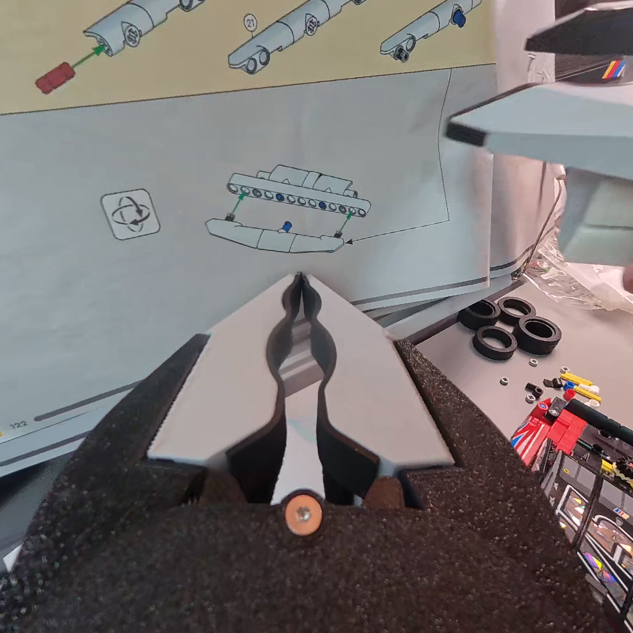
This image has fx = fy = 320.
The distance separating pixel [378, 99] and the bench at [601, 341] is roughly 16.1 in.
The depth gap between the partly built brick vehicle at [601, 505] and the farther pixel [561, 265] is 9.7 in.
From the lens, the bench at [601, 341] is about 15.2 in away.
The camera depth at pixel [547, 319] is 15.0 in.
The distance from the camera to pixel [303, 40] exceeds that to pixel [483, 560] by 2.7 in.
The distance from the camera to pixel [378, 99] is 5.4 in.
The range from the camera to pixel [8, 114] is 3.6 in.
The partly built brick vehicle at [601, 505] and pixel [182, 283] are 10.5 in apart.
